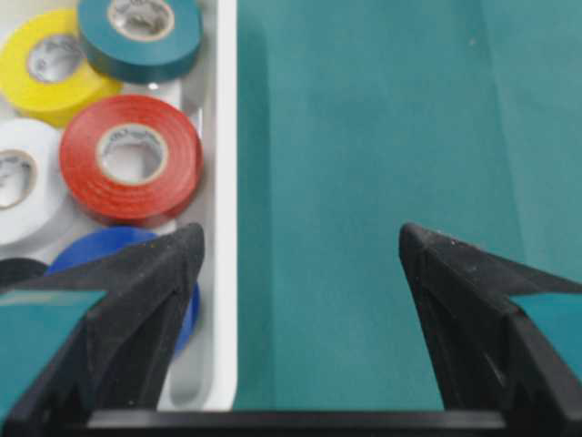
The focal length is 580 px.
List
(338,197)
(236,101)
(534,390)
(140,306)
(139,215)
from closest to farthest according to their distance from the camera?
1. (534,390)
2. (140,306)
3. (139,215)
4. (338,197)
5. (236,101)

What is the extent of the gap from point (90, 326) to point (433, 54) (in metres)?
0.298

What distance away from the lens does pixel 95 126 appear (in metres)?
0.307

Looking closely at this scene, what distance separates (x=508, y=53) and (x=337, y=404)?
22.4 centimetres

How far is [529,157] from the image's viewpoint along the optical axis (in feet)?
1.037

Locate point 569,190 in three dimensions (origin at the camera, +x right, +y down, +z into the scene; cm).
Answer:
(15.3, -1.3, 30.7)

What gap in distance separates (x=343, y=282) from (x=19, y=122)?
20.4cm

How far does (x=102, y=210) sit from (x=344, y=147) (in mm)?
136

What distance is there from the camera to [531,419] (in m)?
0.084

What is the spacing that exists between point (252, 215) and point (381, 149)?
0.082 meters

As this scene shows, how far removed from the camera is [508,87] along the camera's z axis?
33.3cm

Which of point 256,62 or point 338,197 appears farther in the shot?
point 256,62

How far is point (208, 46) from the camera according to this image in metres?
0.356

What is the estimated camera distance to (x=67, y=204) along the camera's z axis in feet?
1.026

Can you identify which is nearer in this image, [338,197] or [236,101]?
[338,197]

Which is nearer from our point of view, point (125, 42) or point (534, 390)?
point (534, 390)

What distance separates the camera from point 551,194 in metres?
0.307

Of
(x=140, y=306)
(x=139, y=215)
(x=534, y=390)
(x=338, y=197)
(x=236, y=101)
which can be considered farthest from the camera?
(x=236, y=101)

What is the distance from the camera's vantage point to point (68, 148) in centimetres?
30.1

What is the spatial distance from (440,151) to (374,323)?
104 millimetres

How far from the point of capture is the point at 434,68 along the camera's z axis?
342mm

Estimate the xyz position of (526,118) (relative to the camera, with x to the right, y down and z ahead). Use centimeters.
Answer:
(13.7, -5.4, 32.4)

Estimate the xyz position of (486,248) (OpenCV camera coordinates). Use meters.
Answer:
(0.106, 0.018, 0.300)
